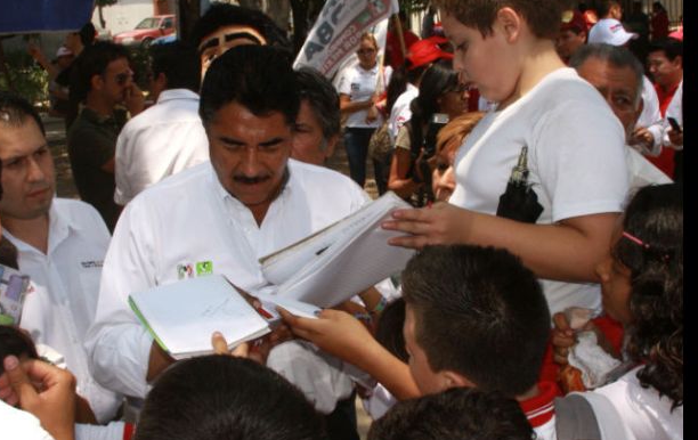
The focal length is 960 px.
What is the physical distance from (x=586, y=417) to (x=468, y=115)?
7.51 ft

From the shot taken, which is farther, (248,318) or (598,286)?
(598,286)

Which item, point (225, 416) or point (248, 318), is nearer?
point (225, 416)

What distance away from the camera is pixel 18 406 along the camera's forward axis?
2.04 m

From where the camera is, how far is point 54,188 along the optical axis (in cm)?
317

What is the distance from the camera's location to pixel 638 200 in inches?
92.1

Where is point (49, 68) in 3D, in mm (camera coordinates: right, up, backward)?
(-2946, 1487, -9298)

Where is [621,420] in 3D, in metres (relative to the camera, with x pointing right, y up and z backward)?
(0.58, -0.43, -2.07)

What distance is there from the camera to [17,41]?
3787 centimetres

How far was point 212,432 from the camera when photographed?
1531 millimetres

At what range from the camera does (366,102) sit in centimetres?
884

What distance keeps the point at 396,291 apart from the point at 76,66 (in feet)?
11.8

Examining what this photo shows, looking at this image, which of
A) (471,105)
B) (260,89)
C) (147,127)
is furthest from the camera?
(471,105)

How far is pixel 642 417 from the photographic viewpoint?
219 centimetres

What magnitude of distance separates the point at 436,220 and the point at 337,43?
329 cm

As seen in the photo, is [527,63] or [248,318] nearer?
[248,318]

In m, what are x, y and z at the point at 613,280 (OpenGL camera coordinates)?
(0.64, -0.15, -2.36)

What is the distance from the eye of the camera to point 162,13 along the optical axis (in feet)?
189

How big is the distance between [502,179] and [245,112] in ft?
2.33

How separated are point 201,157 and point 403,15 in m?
10.8

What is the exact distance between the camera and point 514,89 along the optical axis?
261cm

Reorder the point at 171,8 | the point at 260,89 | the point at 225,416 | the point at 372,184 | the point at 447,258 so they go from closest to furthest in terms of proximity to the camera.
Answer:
the point at 225,416, the point at 447,258, the point at 260,89, the point at 372,184, the point at 171,8

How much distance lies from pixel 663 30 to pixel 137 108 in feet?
37.5
